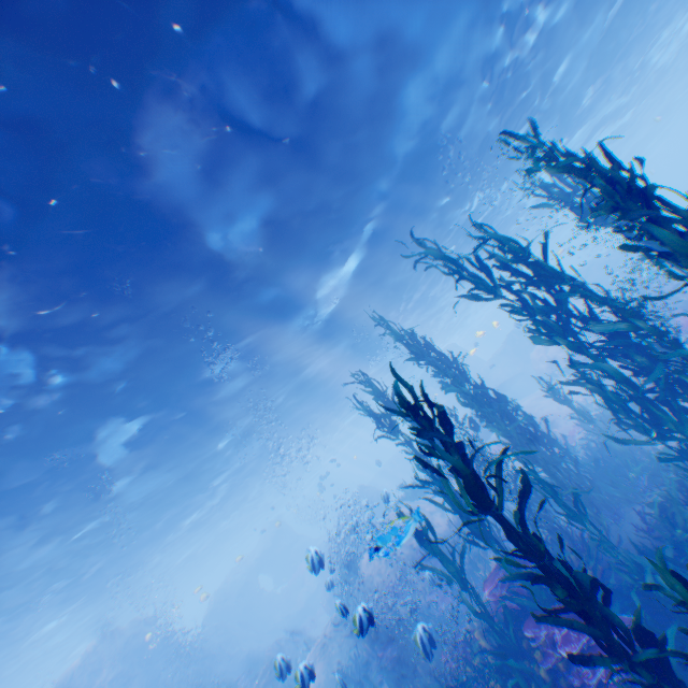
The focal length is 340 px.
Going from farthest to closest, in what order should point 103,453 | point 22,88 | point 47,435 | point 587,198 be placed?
1. point 103,453
2. point 47,435
3. point 587,198
4. point 22,88

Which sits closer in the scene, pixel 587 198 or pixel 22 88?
pixel 22 88

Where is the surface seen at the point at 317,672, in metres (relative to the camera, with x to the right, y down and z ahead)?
(-1.20, 15.01, 15.73)

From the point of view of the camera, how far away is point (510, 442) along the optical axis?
31.0 ft

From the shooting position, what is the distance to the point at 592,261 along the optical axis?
109 ft

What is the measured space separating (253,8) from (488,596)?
13.1m

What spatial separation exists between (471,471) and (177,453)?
17.0 meters

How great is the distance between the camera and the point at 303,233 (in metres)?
11.7

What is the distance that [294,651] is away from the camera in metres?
21.1

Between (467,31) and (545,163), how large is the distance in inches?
341

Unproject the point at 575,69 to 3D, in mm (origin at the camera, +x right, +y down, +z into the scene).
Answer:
(11270, -13361, 16734)

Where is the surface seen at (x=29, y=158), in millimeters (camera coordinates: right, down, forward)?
(-5159, -3043, 5645)

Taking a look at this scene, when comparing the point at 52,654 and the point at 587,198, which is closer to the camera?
the point at 587,198

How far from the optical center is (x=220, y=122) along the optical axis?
7.27 metres

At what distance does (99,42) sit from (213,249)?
4774 millimetres

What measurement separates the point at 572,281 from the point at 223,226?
26.8 feet

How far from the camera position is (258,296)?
41.1ft

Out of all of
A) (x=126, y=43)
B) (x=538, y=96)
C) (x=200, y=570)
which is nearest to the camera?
(x=126, y=43)

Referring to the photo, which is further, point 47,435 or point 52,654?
point 52,654

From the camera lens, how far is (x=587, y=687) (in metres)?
5.48

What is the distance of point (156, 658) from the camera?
23156 mm

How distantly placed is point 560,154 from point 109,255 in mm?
8753

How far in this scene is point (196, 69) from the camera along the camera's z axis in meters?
6.32
